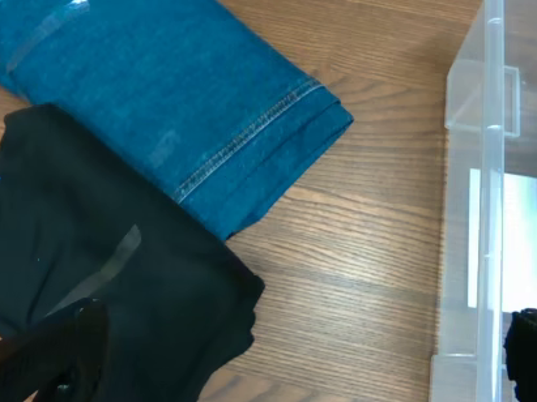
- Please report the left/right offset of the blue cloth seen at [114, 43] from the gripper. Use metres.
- left by 0.165 metres
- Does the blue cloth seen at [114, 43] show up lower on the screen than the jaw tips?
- no
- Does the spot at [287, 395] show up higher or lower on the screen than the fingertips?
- lower
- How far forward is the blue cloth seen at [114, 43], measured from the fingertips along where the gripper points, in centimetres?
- 29.4 centimetres
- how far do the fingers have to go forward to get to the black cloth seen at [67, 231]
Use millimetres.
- 191 millimetres
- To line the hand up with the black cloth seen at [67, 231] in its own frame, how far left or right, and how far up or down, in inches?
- left by 7.1 inches and down by 4.1 inches
